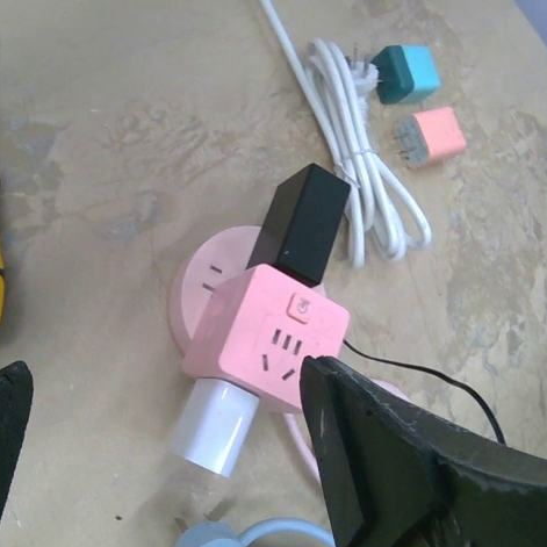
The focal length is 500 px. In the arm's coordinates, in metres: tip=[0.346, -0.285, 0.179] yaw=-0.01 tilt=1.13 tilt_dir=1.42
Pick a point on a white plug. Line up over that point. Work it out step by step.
White plug: pixel (216, 424)
Spot straight below the gripper: (106, 390)
Error right in the image ≈ 0.045 m
Error up in the image ≈ -0.018 m
Image right, in the arm's axes = (cos(yaw), sin(yaw)) = (cos(-0.01), sin(-0.01)) = (1.000, -0.010)
Image up, in the arm's axes = (-sin(yaw), cos(yaw)) = (0.010, 1.000)
Move = error right × image right + error up × image up = 0.045 × (1.000, -0.010) + (-0.018) × (0.010, 1.000) = (0.045, -0.018) m
Goal = tip + move = (0.346, -0.285) + (0.045, -0.018) = (0.391, -0.303) m
Length of the move = √(0.045² + (-0.018)²) = 0.048 m
Lined up already (within 0.02 m)? 0.048 ≥ 0.02, so no
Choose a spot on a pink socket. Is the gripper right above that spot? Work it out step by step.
Pink socket: pixel (271, 337)
Spot straight below the gripper: (106, 390)
Error right in the image ≈ 0.068 m
Error up in the image ≈ 0.024 m
Image right, in the arm's axes = (cos(yaw), sin(yaw)) = (cos(-0.01), sin(-0.01)) = (1.000, -0.010)
Image up, in the arm's axes = (-sin(yaw), cos(yaw)) = (0.010, 1.000)
Move = error right × image right + error up × image up = 0.068 × (1.000, -0.010) + 0.024 × (0.010, 1.000) = (0.068, 0.023) m
Goal = tip + move = (0.346, -0.285) + (0.068, 0.023) = (0.414, -0.262) m
Length of the move = √(0.068² + 0.023²) = 0.072 m
Lined up (within 0.02 m)? 0.072 ≥ 0.02, so no
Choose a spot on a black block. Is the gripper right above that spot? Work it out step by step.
Black block: pixel (301, 221)
Spot straight below the gripper: (106, 390)
Error right in the image ≈ 0.094 m
Error up in the image ≈ 0.092 m
Image right, in the arm's axes = (cos(yaw), sin(yaw)) = (cos(-0.01), sin(-0.01)) = (1.000, -0.010)
Image up, in the arm's axes = (-sin(yaw), cos(yaw)) = (0.010, 1.000)
Move = error right × image right + error up × image up = 0.094 × (1.000, -0.010) + 0.092 × (0.010, 1.000) = (0.095, 0.091) m
Goal = tip + move = (0.346, -0.285) + (0.095, 0.091) = (0.441, -0.194) m
Length of the move = √(0.095² + 0.091²) = 0.132 m
Lined up (within 0.02 m)? 0.132 ≥ 0.02, so no
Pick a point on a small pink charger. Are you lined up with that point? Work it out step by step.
Small pink charger: pixel (437, 136)
Spot straight below the gripper: (106, 390)
Error right in the image ≈ 0.244 m
Error up in the image ≈ 0.200 m
Image right, in the arm's axes = (cos(yaw), sin(yaw)) = (cos(-0.01), sin(-0.01)) = (1.000, -0.010)
Image up, in the arm's axes = (-sin(yaw), cos(yaw)) = (0.010, 1.000)
Move = error right × image right + error up × image up = 0.244 × (1.000, -0.010) + 0.200 × (0.010, 1.000) = (0.246, 0.198) m
Goal = tip + move = (0.346, -0.285) + (0.246, 0.198) = (0.592, -0.087) m
Length of the move = √(0.246² + 0.198²) = 0.316 m
Lined up (within 0.02 m)? 0.316 ≥ 0.02, so no
